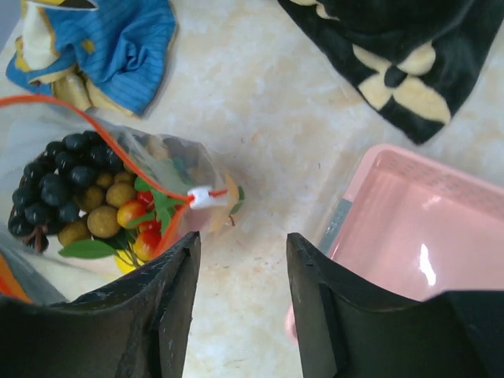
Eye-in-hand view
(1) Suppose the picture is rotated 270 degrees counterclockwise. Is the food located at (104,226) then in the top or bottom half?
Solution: top
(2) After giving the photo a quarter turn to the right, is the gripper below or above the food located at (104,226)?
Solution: below
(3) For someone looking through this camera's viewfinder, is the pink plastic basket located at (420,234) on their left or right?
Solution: right
